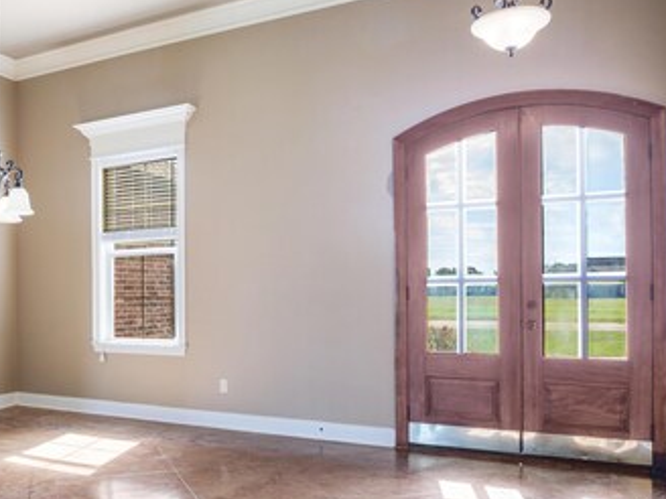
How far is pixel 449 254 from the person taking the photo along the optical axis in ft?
14.9

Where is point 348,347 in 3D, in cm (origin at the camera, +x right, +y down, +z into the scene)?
(9, 77, 469)

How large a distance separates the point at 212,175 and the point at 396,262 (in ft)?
5.87

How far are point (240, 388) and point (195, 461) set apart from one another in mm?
1050

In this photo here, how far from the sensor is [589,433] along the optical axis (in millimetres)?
4232

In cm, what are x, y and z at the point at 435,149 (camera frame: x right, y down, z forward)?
(71, -73, 462)

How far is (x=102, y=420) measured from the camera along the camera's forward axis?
511 cm

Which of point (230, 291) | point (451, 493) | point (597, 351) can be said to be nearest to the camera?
point (451, 493)

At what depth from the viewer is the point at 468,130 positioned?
455 cm

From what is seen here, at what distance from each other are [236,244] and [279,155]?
83 cm

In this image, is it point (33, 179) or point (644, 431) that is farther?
point (33, 179)

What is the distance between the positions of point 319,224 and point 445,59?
150 cm

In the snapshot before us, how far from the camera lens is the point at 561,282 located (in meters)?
4.36

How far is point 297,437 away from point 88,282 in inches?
100

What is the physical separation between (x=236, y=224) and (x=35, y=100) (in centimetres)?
275

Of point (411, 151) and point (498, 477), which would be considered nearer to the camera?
point (498, 477)

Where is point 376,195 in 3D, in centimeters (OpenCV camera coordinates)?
(30, -40, 469)

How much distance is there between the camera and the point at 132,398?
5.31 m

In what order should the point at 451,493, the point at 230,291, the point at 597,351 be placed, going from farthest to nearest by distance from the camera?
the point at 230,291 → the point at 597,351 → the point at 451,493

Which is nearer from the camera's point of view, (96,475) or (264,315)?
(96,475)

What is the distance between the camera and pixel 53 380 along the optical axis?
18.4 ft

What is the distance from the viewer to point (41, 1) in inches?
186

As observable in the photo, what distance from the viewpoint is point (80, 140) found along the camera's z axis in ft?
18.5
